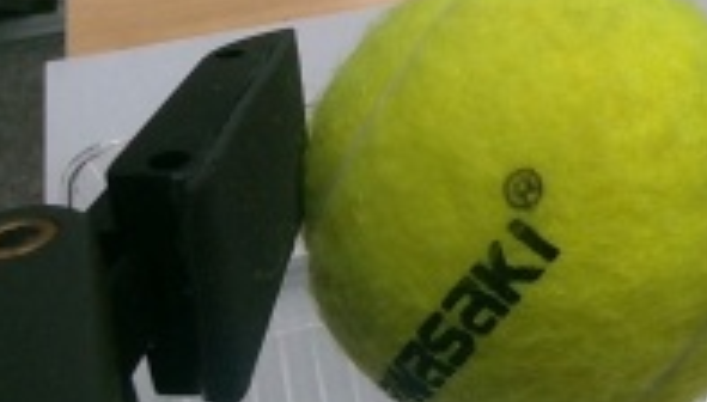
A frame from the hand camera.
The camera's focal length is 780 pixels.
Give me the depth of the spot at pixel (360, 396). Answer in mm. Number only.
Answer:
250
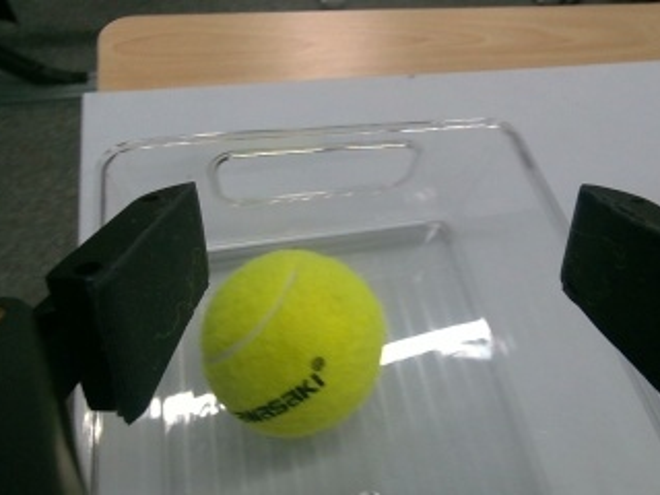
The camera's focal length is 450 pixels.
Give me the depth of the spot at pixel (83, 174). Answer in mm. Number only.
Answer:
240
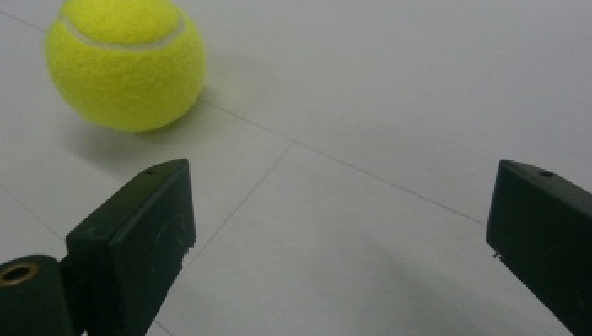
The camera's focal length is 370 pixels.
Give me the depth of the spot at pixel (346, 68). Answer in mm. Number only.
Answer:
202
